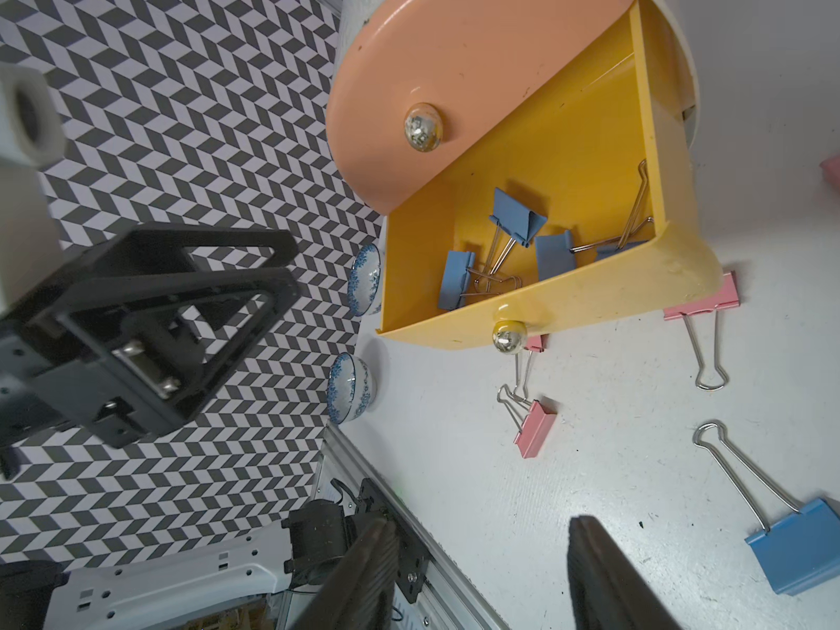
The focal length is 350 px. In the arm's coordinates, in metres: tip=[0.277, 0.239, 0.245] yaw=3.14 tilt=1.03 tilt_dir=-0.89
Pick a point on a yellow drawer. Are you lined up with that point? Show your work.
Yellow drawer: pixel (560, 154)
Spot straight below the gripper: (699, 469)
Offset right in the picture ≈ -0.028 m
Offset up in the picture ≈ 0.200 m
Picture right, in the arm's axes = (cos(yaw), sin(yaw)) = (cos(3.14), sin(3.14)) = (-1.000, 0.002)
Picture up, in the arm's axes = (-sin(yaw), cos(yaw)) = (-0.002, -1.000)
Move = offset right × picture right + offset up × picture up = -0.028 × (-1.000, 0.002) + 0.200 × (-0.002, -1.000) = (0.028, -0.200) m
Goal = tip + move = (0.277, 0.239) + (0.028, -0.200) = (0.305, 0.039) m
Length of the move = √(0.028² + (-0.200)²) = 0.202 m
Lined up (within 0.02 m)? 0.202 ≥ 0.02, so no
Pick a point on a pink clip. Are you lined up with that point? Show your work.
Pink clip: pixel (539, 421)
Spot straight below the gripper: (699, 469)
Offset right in the picture ≈ -0.120 m
Offset up in the picture ≈ 0.032 m
Picture right, in the arm's axes = (cos(yaw), sin(yaw)) = (cos(3.14), sin(3.14)) = (-1.000, 0.002)
Picture up, in the arm's axes = (-sin(yaw), cos(yaw)) = (-0.002, -1.000)
Move = offset right × picture right + offset up × picture up = -0.120 × (-1.000, 0.002) + 0.032 × (-0.002, -1.000) = (0.120, -0.032) m
Goal = tip + move = (0.277, 0.239) + (0.120, -0.032) = (0.397, 0.207) m
Length of the move = √(0.120² + (-0.032)²) = 0.124 m
Lined up (within 0.02 m)? 0.124 ≥ 0.02, so no
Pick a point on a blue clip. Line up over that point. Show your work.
Blue clip: pixel (459, 259)
Spot straight below the gripper: (699, 469)
Offset right in the picture ≈ -0.131 m
Offset up in the picture ≈ 0.159 m
Picture right, in the arm's axes = (cos(yaw), sin(yaw)) = (cos(3.14), sin(3.14)) = (-1.000, 0.002)
Picture up, in the arm's axes = (-sin(yaw), cos(yaw)) = (-0.002, -1.000)
Move = offset right × picture right + offset up × picture up = -0.131 × (-1.000, 0.002) + 0.159 × (-0.002, -1.000) = (0.131, -0.159) m
Goal = tip + move = (0.277, 0.239) + (0.131, -0.159) = (0.408, 0.080) m
Length of the move = √(0.131² + (-0.159)²) = 0.206 m
Lined up before moving (within 0.02 m)? 0.206 ≥ 0.02, so no
